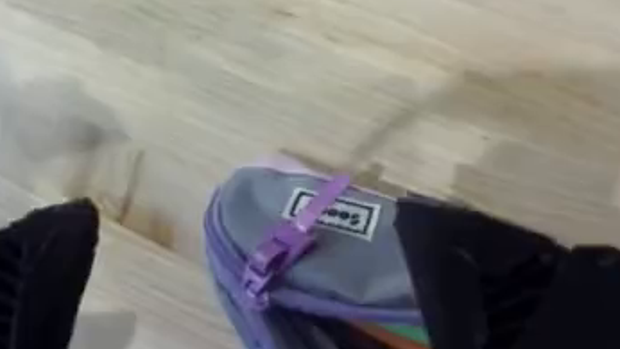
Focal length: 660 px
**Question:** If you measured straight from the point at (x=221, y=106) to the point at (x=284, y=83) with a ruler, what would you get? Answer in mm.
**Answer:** 38 mm

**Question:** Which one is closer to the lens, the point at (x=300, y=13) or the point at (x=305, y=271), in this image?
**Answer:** the point at (x=305, y=271)

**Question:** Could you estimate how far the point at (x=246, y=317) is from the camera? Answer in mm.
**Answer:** 260 mm

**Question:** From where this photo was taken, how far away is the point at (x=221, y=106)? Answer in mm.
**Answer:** 358 mm

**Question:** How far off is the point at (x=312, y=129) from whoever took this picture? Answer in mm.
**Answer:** 347 mm

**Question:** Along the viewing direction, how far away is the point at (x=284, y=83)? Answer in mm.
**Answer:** 350 mm

